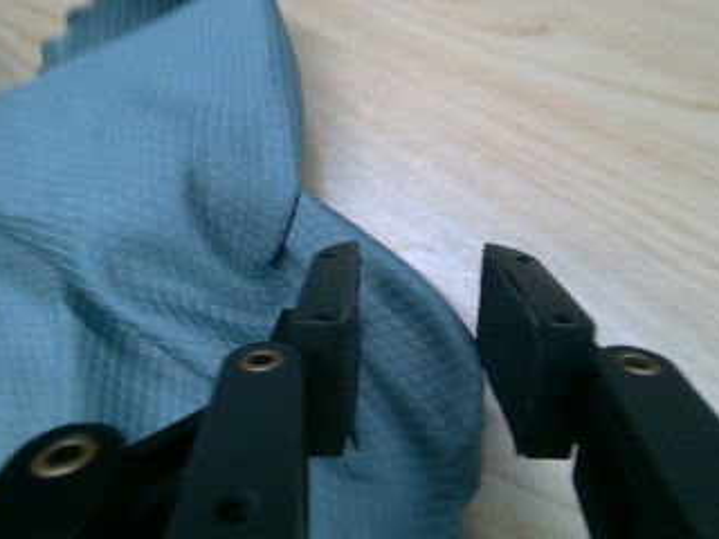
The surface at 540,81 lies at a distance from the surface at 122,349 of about 147 millimetres.
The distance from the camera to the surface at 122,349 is 114 millimetres.
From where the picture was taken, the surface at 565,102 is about 154 millimetres away.
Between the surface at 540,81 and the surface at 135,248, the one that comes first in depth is the surface at 135,248.
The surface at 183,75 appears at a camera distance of 149 millimetres.
